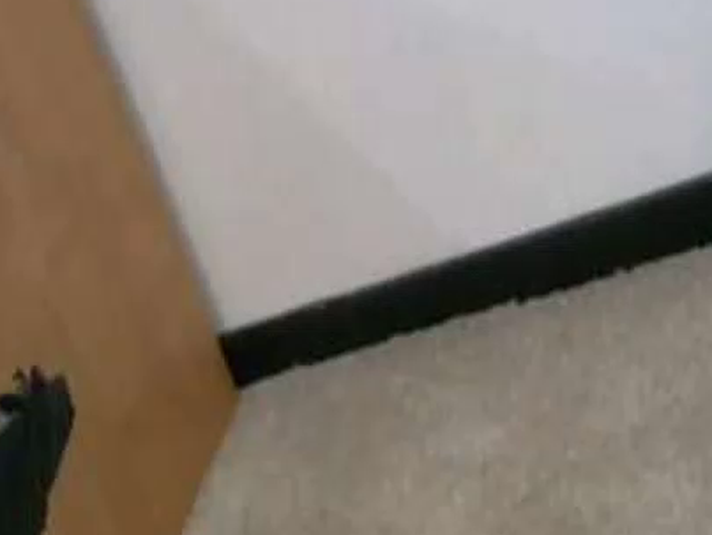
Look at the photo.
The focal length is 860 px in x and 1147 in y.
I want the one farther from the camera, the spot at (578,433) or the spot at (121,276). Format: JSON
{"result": "spot at (121,276)"}

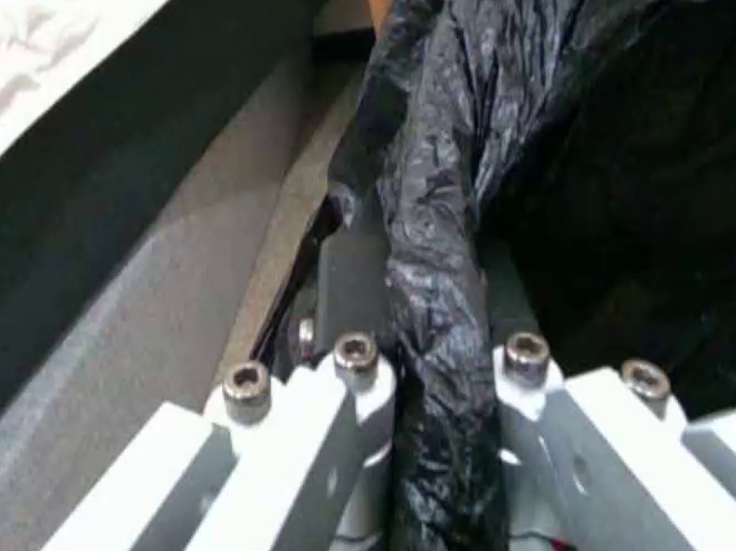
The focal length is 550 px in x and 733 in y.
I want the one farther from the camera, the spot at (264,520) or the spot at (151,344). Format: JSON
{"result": "spot at (151,344)"}

